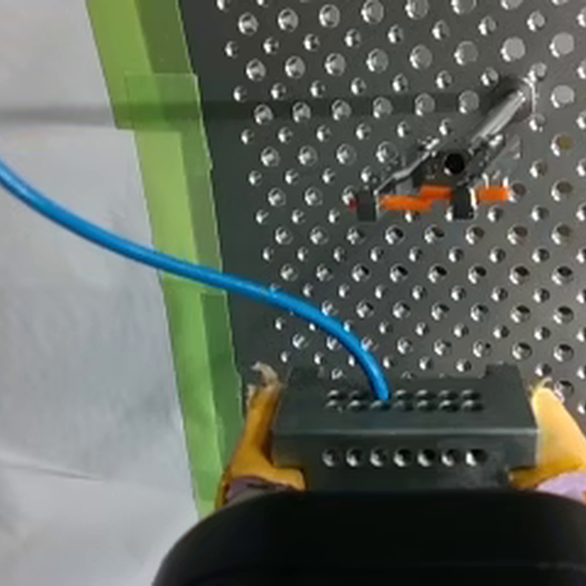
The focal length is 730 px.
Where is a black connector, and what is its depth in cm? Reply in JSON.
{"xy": [404, 423], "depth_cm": 11.3}
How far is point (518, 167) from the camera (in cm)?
32.8
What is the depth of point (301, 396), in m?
0.121
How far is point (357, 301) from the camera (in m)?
0.380
